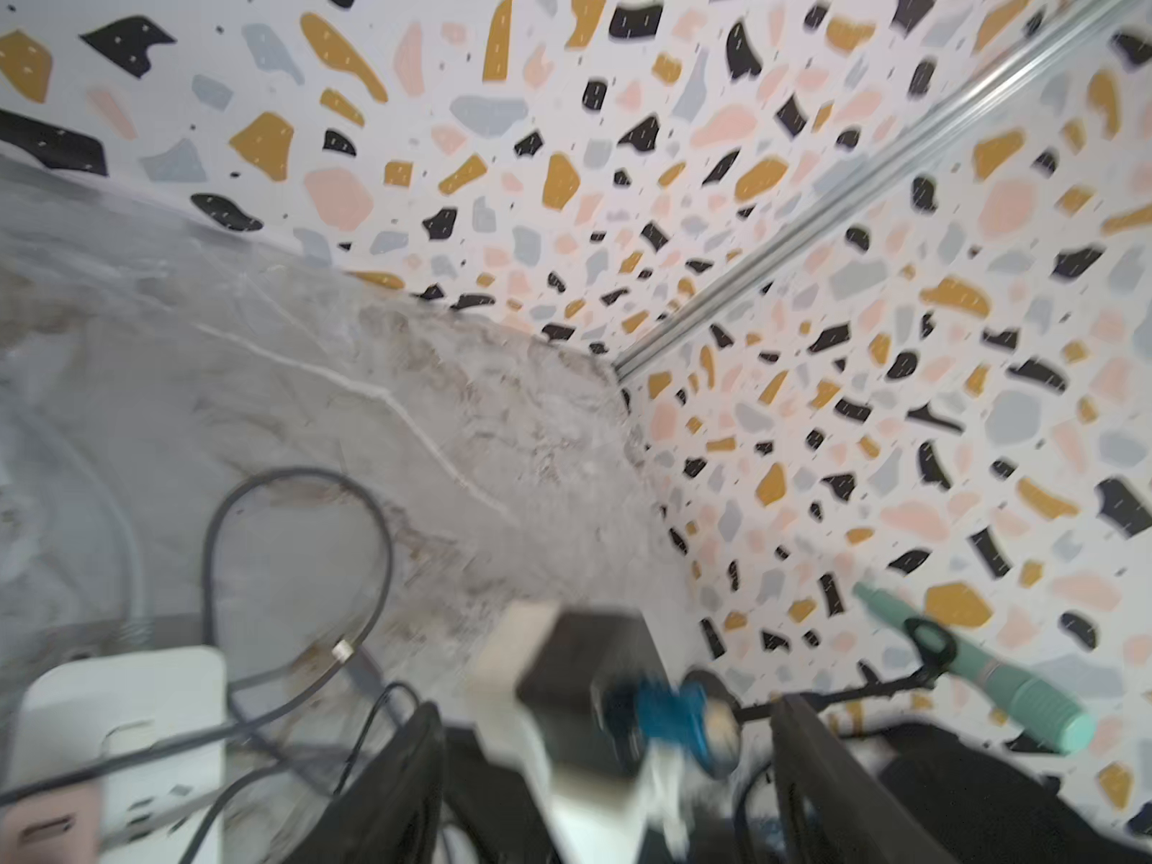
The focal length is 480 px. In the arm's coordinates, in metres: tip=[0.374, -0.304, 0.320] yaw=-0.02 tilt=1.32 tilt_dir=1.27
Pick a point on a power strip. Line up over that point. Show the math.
Power strip: at (99, 706)
Spot straight below the gripper: (194, 839)
Offset right in the picture ≈ -0.062 m
Offset up in the picture ≈ 0.045 m
Picture right, in the arm's axes = (cos(yaw), sin(yaw)) = (cos(-0.02), sin(-0.02)) = (1.000, -0.020)
Picture up, in the arm's axes = (-sin(yaw), cos(yaw)) = (0.020, 1.000)
Move = offset right × picture right + offset up × picture up = -0.062 × (1.000, -0.020) + 0.045 × (0.020, 1.000) = (-0.061, 0.046) m
Target = tip + move = (0.374, -0.304) + (-0.061, 0.046) = (0.313, -0.258) m
Distance to move = √((-0.061)² + 0.046²) = 0.076 m
Lined up to begin with (within 0.02 m)? 0.076 ≥ 0.02, so no
